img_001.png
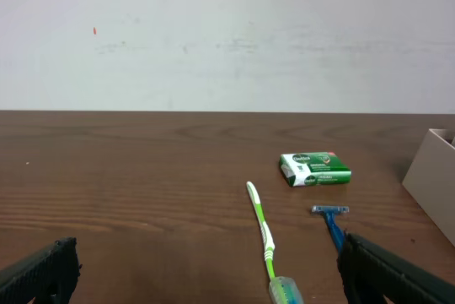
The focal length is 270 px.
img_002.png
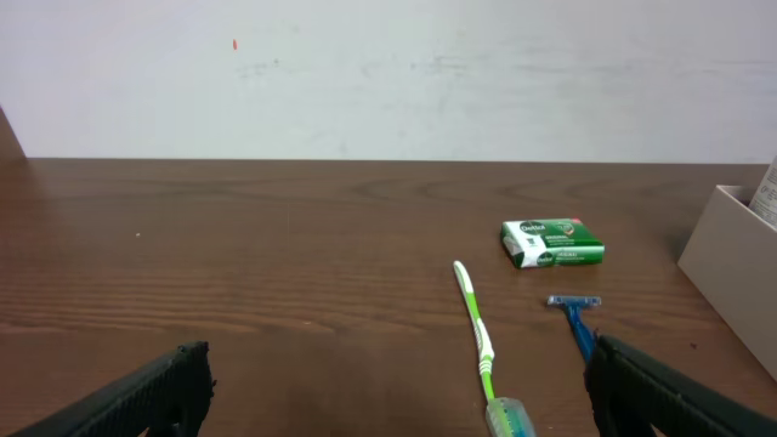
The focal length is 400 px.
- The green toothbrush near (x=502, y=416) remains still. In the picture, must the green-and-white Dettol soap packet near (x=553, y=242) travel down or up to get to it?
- Down
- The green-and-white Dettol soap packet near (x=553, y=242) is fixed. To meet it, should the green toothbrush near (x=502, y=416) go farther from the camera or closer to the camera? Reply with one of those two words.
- Farther
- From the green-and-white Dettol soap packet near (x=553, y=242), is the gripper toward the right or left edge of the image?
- Left
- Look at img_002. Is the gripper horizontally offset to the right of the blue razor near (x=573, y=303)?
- No
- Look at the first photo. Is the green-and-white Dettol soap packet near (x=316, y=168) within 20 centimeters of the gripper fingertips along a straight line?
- No
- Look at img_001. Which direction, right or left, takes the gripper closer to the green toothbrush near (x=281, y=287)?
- Right
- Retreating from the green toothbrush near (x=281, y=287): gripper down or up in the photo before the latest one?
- Up
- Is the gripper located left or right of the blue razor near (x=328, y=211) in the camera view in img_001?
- Left
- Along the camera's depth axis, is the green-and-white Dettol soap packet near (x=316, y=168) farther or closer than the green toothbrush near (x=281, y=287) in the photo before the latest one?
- Farther
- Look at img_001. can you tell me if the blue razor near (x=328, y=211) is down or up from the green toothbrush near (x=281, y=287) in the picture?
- Up
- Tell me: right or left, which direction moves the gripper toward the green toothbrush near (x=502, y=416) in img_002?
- Right
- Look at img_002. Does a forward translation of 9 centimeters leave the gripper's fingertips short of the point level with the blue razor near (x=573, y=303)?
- Yes
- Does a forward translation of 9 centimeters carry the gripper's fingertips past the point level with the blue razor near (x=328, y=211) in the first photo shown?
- No
